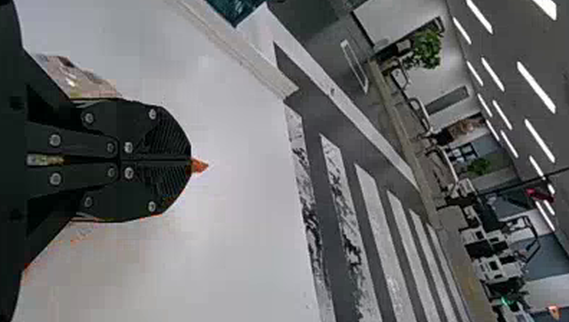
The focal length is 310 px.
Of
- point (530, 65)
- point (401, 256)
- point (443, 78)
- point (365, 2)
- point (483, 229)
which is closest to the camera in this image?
point (401, 256)

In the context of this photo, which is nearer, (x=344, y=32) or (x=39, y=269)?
(x=39, y=269)

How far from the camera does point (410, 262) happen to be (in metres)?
3.694

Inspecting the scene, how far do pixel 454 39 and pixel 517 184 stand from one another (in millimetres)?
7171

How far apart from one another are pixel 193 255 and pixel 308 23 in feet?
15.728

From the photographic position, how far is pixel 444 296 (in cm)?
435.8

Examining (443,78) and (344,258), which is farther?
(443,78)

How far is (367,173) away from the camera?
149.77 inches

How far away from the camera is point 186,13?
1.777ft

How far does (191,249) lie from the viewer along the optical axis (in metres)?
0.352

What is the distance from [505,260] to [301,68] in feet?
25.788

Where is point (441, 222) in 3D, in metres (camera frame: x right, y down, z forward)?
(3.110, 1.209, 6.117)

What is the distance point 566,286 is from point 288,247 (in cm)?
1543.2

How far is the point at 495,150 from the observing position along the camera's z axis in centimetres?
1314.4

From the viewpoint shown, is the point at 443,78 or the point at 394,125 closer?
the point at 394,125

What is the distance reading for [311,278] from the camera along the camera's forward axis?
0.514 meters

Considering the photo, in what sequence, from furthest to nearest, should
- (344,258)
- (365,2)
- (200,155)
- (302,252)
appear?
(365,2)
(344,258)
(302,252)
(200,155)

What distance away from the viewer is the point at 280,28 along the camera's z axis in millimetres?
3489

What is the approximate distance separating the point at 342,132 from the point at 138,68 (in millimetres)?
3392

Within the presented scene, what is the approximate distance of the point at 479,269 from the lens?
7633mm

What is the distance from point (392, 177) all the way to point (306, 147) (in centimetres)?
268.3

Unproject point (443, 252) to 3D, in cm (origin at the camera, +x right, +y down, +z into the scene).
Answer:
(288.5, 166.0, 562.1)

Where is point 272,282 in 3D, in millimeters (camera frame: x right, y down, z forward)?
(-17, 169, 435)
